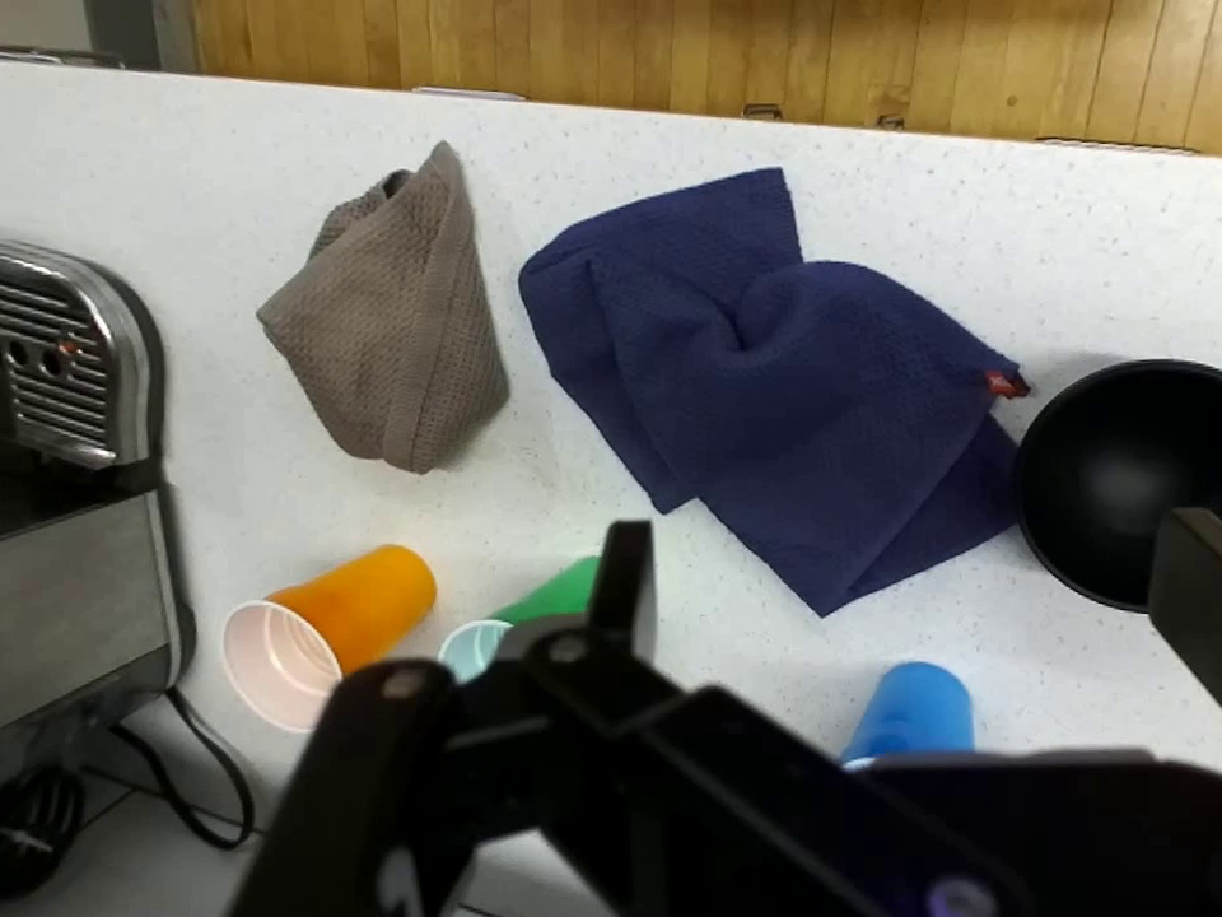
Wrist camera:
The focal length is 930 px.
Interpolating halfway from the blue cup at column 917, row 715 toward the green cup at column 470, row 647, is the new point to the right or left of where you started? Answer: left
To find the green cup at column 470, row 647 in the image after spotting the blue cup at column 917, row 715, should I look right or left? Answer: left
